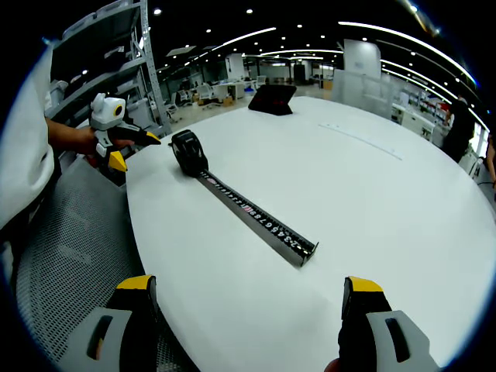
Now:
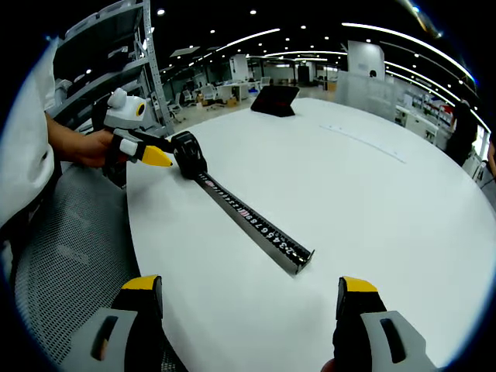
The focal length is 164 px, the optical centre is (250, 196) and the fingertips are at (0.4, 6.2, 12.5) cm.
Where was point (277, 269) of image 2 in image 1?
[282, 262]
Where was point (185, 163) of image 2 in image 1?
[186, 161]
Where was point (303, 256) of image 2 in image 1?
[308, 248]
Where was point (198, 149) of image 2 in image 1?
[199, 148]
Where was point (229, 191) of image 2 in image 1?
[232, 188]
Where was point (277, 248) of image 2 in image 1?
[282, 241]
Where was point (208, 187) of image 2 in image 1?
[210, 185]
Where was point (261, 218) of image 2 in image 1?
[265, 213]
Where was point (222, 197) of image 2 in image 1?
[224, 194]
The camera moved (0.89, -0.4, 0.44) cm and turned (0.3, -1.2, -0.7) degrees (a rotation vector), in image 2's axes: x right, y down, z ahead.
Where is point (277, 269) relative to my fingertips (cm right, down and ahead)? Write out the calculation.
Match in image 1: (282, 262)
Lens distortion: small
Corrected for the turn = (282, 262) rotated by (-0.3, 1.2, 0.7) degrees = (285, 264)
Shift in x = 285 - 277 = 8 px, too small to triangulate
Depth ~ 15.9 cm
Right of the camera ~ 2.9 cm
Down from the camera ~ 7.7 cm
From the fingertips = (right, down, depth) - fingertips = (2.9, 7.7, 15.9) - (0.4, 6.2, 12.5) = (2.5, 1.5, 3.4) cm
Between the fingers? no
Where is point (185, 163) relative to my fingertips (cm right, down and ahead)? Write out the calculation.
Match in image 1: (186, 161)
Lens distortion: small
Corrected for the turn = (186, 161) rotated by (-0.3, 1.2, 0.7) degrees = (190, 161)
Shift in x = 190 - 185 = 5 px, too small to triangulate
Depth ~ 30.3 cm
Right of the camera ~ -12.8 cm
Down from the camera ~ -6.6 cm
From the fingertips = (right, down, depth) - fingertips = (-12.8, -6.6, 30.3) - (0.4, 6.2, 12.5) = (-13.2, -12.8, 17.8) cm
Between the fingers? no
